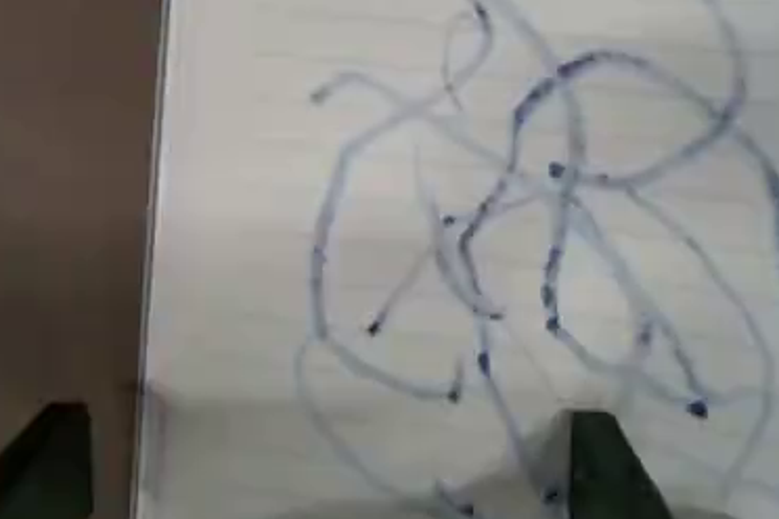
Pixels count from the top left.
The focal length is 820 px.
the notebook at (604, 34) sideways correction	Right: 0.047 meters.
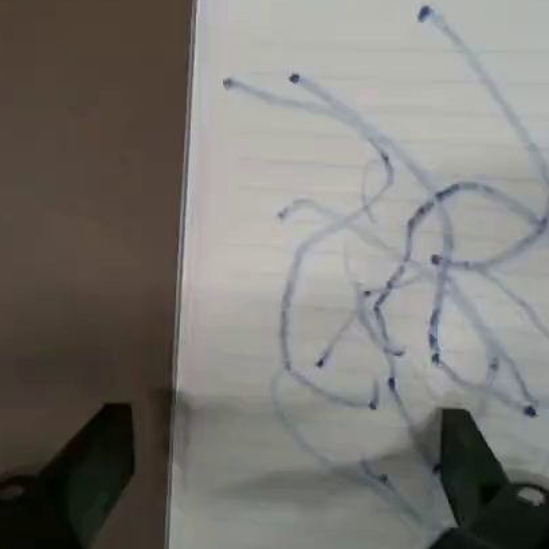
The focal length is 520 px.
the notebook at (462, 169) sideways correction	Right: 0.047 meters.
